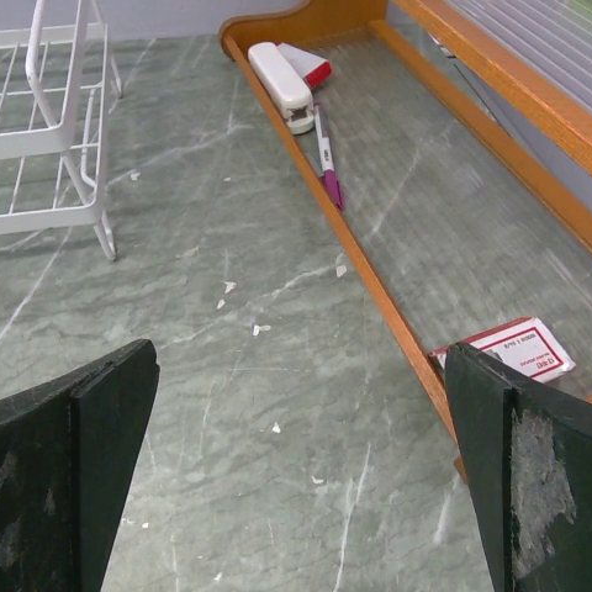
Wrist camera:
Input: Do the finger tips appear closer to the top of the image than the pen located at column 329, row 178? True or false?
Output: False.
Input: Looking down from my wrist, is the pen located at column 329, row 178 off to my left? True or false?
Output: False.
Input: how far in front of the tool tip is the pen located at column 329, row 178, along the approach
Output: 23.2 centimetres.
